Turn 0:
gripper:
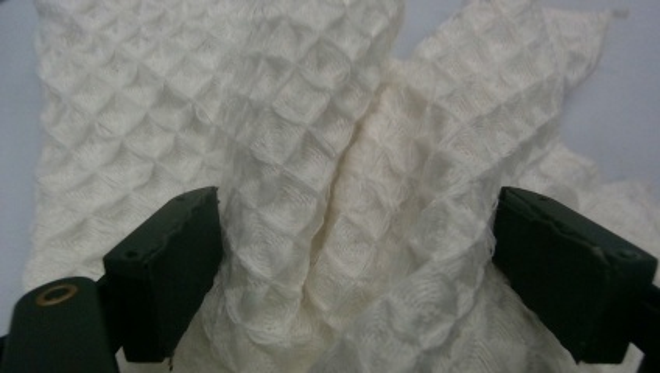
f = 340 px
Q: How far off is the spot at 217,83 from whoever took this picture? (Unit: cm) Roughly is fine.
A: 12 centimeters.
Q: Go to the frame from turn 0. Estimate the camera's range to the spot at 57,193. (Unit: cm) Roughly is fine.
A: 10 centimeters.
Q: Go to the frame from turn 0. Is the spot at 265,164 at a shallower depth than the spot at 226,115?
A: Yes.
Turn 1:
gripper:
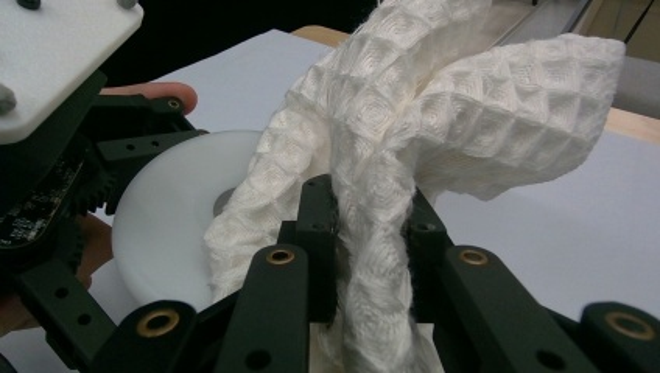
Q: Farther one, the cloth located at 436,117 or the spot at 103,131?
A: The spot at 103,131.
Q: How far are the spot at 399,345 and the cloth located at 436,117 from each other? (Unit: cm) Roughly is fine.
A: 5 centimeters.
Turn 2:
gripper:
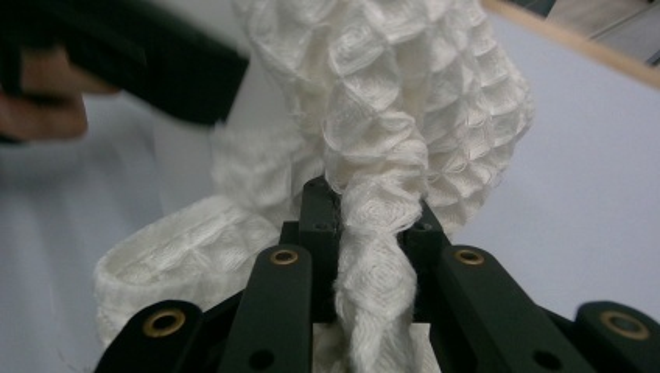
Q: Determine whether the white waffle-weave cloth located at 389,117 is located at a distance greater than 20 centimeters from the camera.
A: No.
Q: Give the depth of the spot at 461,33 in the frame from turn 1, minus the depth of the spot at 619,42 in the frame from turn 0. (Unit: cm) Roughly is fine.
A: -7 centimeters.
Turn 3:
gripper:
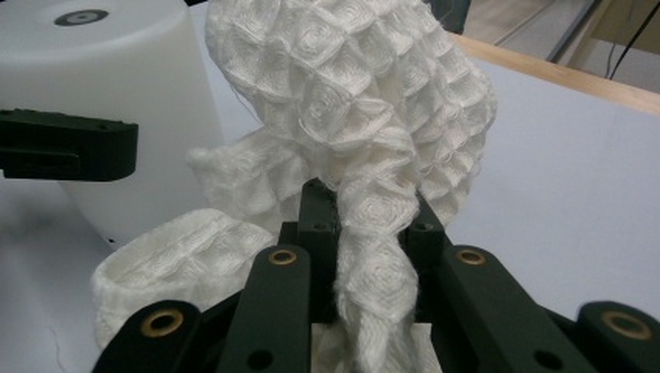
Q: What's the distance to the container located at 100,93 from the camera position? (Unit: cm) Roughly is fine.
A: 13 centimeters.
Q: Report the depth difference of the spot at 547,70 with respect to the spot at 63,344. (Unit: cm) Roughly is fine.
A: 23 centimeters.
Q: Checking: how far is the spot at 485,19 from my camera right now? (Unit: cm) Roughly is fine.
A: 226 centimeters.
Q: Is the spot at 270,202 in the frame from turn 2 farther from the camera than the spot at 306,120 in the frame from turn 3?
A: Yes.
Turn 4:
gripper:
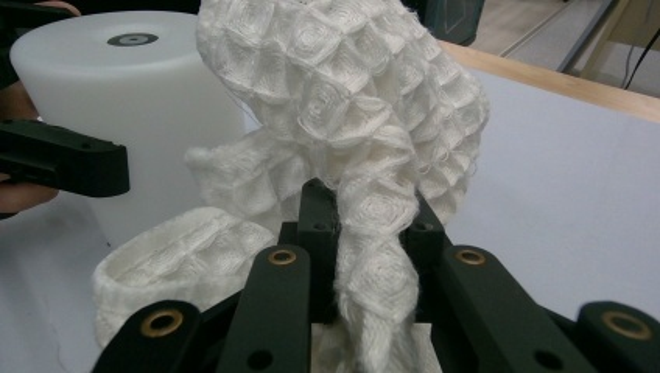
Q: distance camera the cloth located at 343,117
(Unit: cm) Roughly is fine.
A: 8 centimeters.
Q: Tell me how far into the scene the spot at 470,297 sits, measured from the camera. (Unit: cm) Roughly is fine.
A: 6 centimeters.
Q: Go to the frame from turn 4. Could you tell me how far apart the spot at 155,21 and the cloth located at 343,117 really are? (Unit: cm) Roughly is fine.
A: 13 centimeters.
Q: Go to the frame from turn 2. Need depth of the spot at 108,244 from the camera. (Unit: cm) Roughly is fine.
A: 17 centimeters.
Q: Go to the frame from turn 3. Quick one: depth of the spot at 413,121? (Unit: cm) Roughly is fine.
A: 9 centimeters.
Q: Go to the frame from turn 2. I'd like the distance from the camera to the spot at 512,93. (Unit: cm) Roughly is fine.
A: 12 centimeters.
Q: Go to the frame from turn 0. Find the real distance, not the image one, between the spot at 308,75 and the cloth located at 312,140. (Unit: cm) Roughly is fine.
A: 2 centimeters.
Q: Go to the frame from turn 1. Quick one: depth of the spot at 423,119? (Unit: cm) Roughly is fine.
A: 8 centimeters.
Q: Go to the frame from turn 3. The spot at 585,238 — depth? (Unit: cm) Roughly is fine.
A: 21 centimeters.
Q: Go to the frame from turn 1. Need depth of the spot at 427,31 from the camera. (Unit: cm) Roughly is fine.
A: 9 centimeters.
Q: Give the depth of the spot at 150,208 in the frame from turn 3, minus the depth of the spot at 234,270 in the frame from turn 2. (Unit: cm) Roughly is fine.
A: 7 centimeters.
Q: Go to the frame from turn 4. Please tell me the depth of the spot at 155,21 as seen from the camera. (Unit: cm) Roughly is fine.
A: 16 centimeters.
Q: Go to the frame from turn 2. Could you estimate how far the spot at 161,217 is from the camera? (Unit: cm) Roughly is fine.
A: 19 centimeters.
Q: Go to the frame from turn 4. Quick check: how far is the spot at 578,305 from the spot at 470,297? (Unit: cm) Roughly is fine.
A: 18 centimeters.
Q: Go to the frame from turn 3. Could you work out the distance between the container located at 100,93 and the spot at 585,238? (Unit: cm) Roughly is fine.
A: 27 centimeters.
